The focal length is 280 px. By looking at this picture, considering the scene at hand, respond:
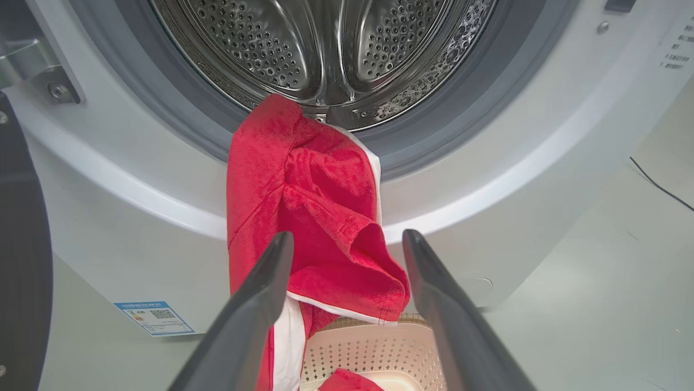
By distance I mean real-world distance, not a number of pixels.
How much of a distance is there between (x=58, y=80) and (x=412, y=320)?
0.37m

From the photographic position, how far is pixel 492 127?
237 millimetres

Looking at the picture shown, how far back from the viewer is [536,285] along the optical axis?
51.6cm

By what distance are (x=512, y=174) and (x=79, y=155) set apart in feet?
1.19

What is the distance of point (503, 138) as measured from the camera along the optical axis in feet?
0.81

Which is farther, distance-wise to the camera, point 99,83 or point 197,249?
point 197,249

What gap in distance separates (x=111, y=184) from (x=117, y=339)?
1.136ft

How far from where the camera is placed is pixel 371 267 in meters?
0.21

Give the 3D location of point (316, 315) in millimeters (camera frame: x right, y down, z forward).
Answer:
(-30, 120, 279)

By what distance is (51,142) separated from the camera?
183 mm

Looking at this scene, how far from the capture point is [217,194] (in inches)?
9.98

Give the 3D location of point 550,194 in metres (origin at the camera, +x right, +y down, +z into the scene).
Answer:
(0.204, -0.001, 0.277)

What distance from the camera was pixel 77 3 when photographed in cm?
14.3

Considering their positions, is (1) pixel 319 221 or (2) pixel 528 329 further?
(2) pixel 528 329

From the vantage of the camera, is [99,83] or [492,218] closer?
[99,83]

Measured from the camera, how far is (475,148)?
25.0 cm

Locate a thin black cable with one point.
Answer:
[681, 200]

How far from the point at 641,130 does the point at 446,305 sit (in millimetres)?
298
